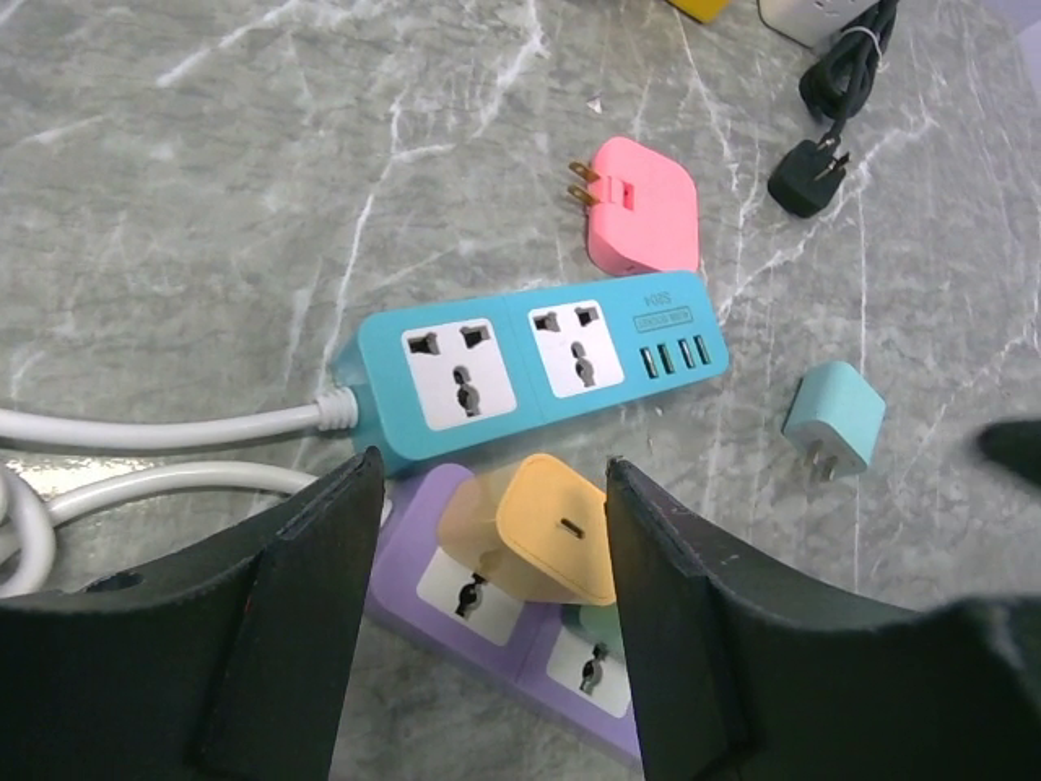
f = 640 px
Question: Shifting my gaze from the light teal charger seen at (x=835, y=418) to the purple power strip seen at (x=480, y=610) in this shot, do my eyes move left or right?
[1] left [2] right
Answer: [1] left

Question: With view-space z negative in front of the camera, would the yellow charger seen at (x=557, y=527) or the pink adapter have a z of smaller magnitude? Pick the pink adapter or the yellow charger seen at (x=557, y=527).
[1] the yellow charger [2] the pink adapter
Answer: [1] the yellow charger

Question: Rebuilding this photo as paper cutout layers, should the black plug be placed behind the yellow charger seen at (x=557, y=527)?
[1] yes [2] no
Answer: [1] yes

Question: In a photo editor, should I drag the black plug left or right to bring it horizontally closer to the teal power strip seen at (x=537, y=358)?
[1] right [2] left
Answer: [2] left

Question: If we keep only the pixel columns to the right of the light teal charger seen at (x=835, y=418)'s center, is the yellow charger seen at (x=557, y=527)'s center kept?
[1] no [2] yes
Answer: [1] no

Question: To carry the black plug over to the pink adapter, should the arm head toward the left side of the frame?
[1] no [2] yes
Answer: [2] yes

